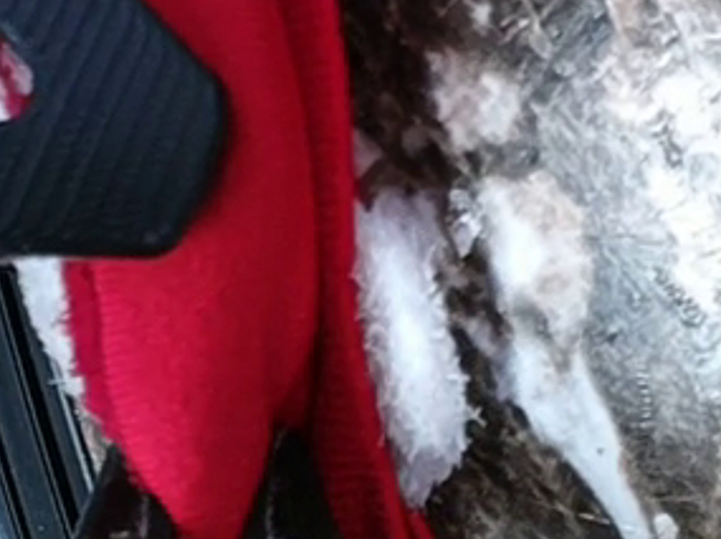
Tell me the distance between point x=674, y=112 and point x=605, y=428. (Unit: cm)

~2.6 cm

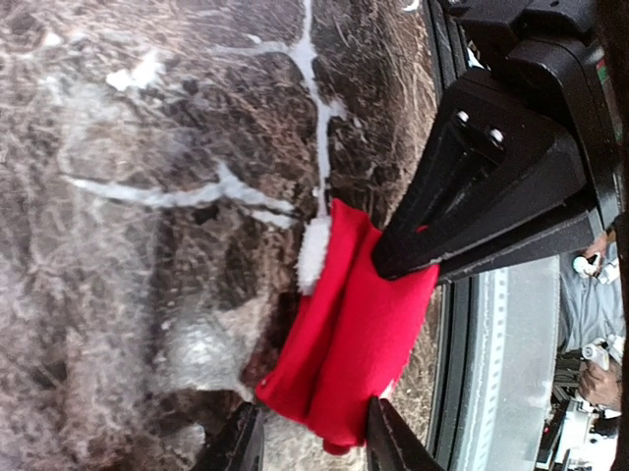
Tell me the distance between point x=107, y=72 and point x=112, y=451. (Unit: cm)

~10.3 cm

